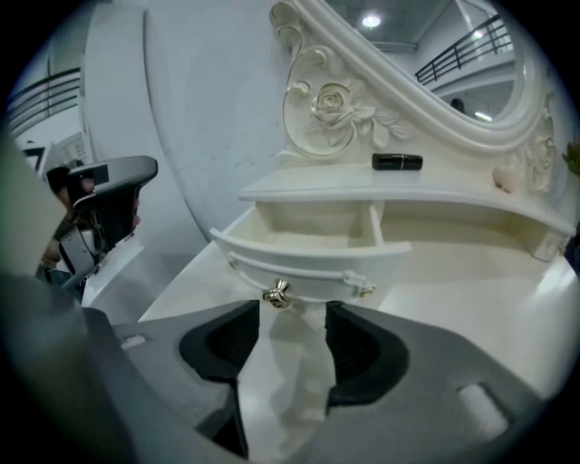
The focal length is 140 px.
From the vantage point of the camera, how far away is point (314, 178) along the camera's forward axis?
163mm

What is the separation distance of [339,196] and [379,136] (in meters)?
0.159

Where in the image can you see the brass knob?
[276,294]

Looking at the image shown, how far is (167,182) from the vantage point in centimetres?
40.7

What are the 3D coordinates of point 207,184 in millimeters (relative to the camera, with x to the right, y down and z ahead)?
(-285, -160, 405)

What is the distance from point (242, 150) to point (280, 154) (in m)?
0.128

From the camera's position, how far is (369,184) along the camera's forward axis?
120mm

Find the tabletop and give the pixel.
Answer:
(471,291)

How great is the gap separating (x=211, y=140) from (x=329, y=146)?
322mm

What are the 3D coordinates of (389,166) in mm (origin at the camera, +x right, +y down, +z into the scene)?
(128, -86, 147)

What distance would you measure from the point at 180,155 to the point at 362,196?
22.43 inches

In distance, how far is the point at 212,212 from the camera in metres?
0.476

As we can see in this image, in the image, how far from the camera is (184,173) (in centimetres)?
40.8

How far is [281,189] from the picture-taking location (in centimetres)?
14.6

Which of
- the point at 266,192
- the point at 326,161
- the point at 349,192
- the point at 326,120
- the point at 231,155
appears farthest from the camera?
the point at 231,155

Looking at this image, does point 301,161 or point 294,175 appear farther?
point 301,161

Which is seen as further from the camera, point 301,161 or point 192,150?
point 192,150

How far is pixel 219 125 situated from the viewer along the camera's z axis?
0.274 meters

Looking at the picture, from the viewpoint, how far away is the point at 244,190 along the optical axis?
0.178m
